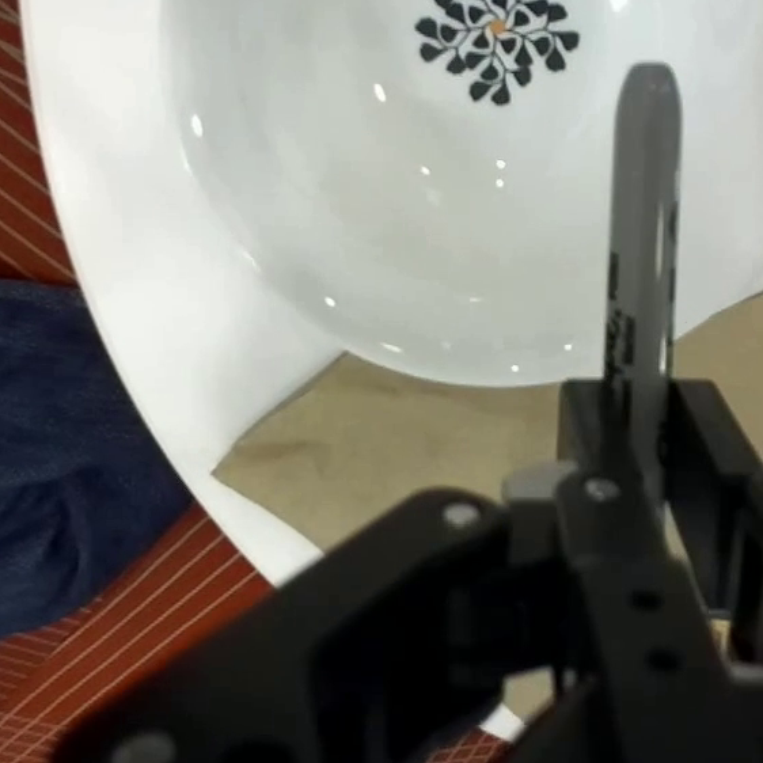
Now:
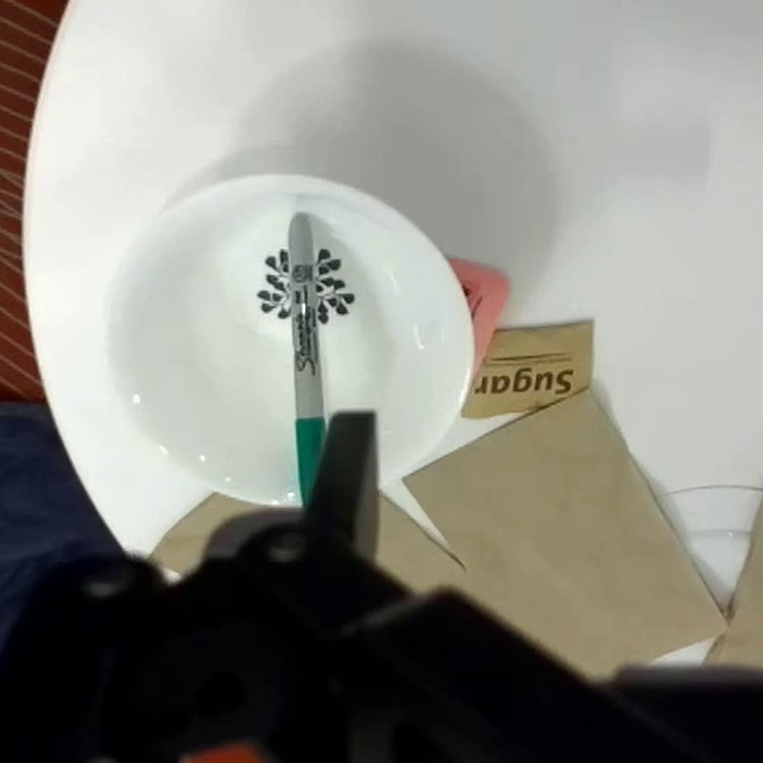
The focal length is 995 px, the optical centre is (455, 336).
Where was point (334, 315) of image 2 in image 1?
[542, 71]
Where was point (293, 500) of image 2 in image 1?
[483, 376]
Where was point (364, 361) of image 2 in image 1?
[586, 156]
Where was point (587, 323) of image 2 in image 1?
out of view
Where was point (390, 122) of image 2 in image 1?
out of view
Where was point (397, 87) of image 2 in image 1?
out of view
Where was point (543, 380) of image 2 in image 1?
out of view
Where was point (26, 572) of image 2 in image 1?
[25, 502]
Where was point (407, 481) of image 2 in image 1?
hidden
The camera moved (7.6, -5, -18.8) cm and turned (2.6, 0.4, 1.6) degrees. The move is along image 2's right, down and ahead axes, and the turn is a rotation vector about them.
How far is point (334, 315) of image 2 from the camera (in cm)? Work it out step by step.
Match in image 1: (542, 71)
Lens distortion: small
With the camera's turn undone = (542, 71) rotated by (-2.6, -0.4, -1.6) degrees = (527, 117)
Shift in y = 117 - 315 = -198 px
Pixels from centre = 117 - 336 = -219 px
Depth = (focal length * move down - pixels from centre * move ahead) / shift = (995 * (-5) - (-219) * (-18.8)) / (-198) = (-4975 - 4117.2) / (-198) = -9092.2 / (-198) = 45.9 cm
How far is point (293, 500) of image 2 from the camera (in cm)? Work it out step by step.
Match in image 1: (483, 376)
Lens distortion: small
With the camera's turn undone = (483, 376) rotated by (-2.6, -0.4, -1.6) degrees = (478, 421)
Shift in x = 478 - 293 = 185 px
Pixels from centre = 478 - 455 = 23 px
Depth = (focal length * move right - pixels from centre * move ahead) / shift = (995 * 7.6 - 23 * (-18.8)) / 185 = (7562 - (-432.4)) / 185 = 7994.4 / 185 = 43.2 cm
